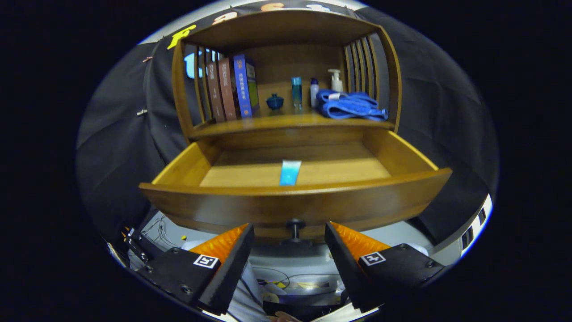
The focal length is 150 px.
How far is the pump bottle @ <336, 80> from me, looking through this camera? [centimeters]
Roughly 43.3 cm.
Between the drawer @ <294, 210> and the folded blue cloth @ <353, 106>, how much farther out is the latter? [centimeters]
The folded blue cloth @ <353, 106> sits 16.0 cm further back.
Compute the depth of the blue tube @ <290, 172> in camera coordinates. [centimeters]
Depth: 33.1 cm.
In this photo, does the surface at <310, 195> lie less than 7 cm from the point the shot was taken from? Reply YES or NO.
NO
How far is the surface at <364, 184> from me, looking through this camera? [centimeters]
It's 13.2 cm away.
